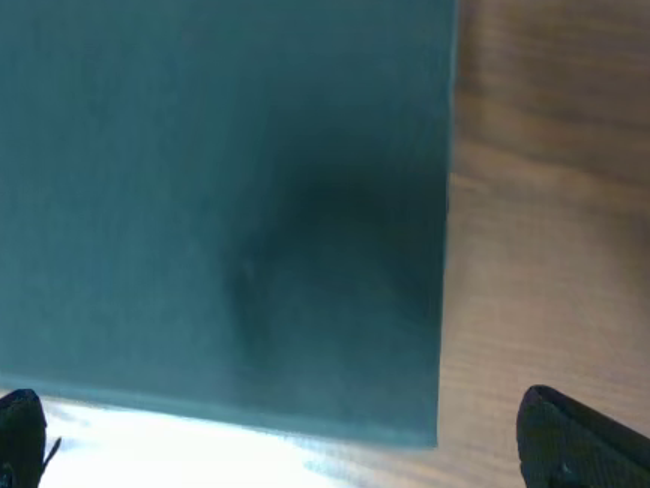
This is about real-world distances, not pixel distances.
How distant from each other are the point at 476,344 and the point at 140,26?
22.5cm

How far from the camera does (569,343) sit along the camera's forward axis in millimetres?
273

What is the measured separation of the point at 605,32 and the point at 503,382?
0.20 meters

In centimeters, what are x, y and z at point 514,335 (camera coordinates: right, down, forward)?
(10.1, 4.9, 27.3)

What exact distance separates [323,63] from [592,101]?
6.90 inches

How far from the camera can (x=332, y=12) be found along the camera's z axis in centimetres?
18.5

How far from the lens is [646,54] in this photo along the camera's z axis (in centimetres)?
28.2

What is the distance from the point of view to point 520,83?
11.06 inches

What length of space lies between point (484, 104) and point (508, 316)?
0.383 feet

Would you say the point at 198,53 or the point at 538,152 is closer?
the point at 198,53

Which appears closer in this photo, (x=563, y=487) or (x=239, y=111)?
(x=563, y=487)

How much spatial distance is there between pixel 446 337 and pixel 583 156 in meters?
0.12

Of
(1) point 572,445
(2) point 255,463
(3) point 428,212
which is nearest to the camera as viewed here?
(1) point 572,445

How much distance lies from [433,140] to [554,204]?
130 mm

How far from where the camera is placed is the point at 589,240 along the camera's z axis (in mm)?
276

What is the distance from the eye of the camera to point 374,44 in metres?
0.18

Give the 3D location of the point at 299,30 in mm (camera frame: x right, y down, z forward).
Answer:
(-10, -80, 184)

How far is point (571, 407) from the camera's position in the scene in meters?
0.09

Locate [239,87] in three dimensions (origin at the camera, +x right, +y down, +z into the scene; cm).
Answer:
(-3.2, -5.9, 18.1)

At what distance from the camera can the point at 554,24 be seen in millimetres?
283

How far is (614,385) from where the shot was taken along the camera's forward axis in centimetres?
27.2

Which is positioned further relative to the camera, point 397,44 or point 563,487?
point 397,44

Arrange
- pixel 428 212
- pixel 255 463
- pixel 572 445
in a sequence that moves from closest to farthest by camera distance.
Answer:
pixel 572 445 → pixel 428 212 → pixel 255 463
